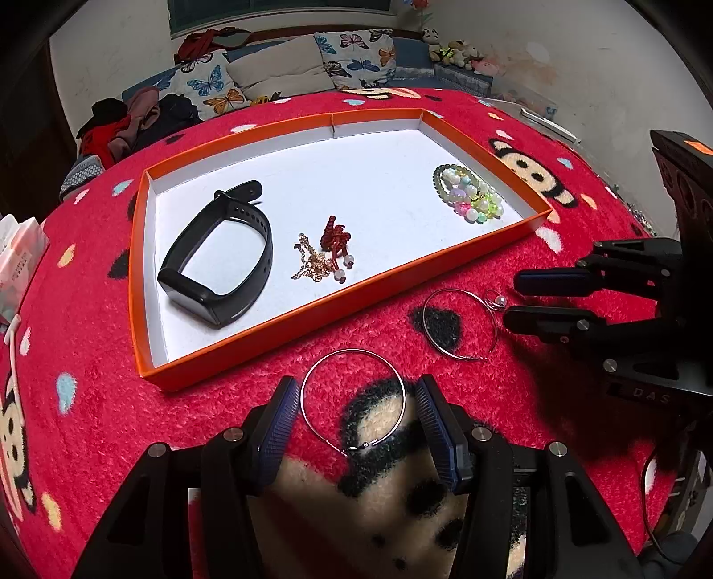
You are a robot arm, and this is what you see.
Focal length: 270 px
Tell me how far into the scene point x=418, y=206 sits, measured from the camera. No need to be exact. about 195 mm
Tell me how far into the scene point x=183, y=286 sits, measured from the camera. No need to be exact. about 116 mm
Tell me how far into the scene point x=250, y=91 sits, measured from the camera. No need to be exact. about 1092 mm
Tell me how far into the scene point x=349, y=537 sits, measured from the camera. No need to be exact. about 91 mm
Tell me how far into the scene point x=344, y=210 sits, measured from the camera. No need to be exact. about 185 mm
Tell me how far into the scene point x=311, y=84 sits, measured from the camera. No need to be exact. about 1204 mm
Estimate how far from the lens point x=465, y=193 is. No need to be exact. about 204 mm
